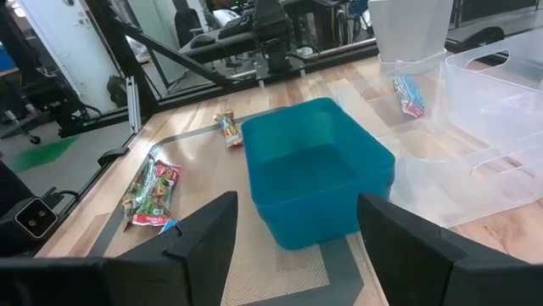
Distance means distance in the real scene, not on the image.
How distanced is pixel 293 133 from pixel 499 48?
280 millimetres

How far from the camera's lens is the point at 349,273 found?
0.224 m

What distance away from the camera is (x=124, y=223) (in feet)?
1.197

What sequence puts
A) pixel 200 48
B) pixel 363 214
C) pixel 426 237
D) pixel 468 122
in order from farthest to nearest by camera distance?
pixel 200 48 → pixel 468 122 → pixel 363 214 → pixel 426 237

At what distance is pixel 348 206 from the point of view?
0.230m

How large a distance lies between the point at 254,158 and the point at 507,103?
0.927 ft

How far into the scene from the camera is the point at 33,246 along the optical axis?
367 mm

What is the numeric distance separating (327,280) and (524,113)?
0.242m

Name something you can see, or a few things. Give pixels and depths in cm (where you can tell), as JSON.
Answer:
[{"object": "clear bin", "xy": [501, 110]}, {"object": "teal tray", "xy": [318, 170], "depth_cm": 35.5}]

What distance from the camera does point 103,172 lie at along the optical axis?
1.714ft

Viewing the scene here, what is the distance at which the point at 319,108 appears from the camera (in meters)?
0.377

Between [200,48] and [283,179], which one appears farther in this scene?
[200,48]

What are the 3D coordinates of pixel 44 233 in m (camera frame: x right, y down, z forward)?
(-0.313, 0.109, 0.376)

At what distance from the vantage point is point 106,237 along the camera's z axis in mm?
348

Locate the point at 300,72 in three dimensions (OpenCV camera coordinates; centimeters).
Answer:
(7.3, -20.6, 70.0)

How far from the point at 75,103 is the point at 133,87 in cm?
21.9

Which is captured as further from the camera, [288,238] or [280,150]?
[280,150]

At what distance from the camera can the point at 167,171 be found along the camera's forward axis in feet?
1.315
